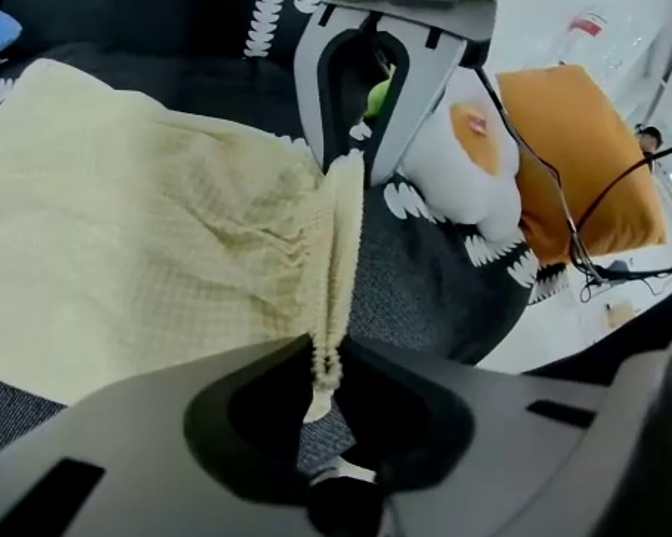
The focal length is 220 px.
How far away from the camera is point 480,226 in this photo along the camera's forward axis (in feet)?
0.955

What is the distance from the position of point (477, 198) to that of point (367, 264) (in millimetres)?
200

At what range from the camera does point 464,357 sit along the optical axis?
0.219 m

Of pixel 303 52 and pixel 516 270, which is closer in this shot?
pixel 303 52

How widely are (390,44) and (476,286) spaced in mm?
265

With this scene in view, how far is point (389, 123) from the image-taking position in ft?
0.347

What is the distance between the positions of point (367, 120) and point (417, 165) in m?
0.130

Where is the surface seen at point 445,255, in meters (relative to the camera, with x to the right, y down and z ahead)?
(0.124, -0.012, 0.242)

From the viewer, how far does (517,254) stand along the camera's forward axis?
0.304 meters

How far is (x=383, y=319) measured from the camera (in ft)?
0.598

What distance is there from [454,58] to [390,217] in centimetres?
15.5

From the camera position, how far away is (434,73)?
81mm

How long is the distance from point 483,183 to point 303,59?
0.926ft

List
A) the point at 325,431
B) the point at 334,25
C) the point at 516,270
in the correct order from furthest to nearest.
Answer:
the point at 516,270 > the point at 325,431 > the point at 334,25

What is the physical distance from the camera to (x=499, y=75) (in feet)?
1.228

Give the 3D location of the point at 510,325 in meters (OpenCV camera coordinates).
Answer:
(0.221, 0.079, 0.249)

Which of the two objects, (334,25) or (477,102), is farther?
(477,102)

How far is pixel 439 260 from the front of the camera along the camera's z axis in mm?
233

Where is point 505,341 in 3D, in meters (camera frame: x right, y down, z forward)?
(0.212, 0.098, 0.246)

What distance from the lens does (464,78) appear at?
0.261 meters

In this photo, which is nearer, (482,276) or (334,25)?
(334,25)

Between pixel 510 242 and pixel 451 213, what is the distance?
0.494ft

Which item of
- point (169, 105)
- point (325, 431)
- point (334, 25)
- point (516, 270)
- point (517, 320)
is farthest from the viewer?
point (516, 270)
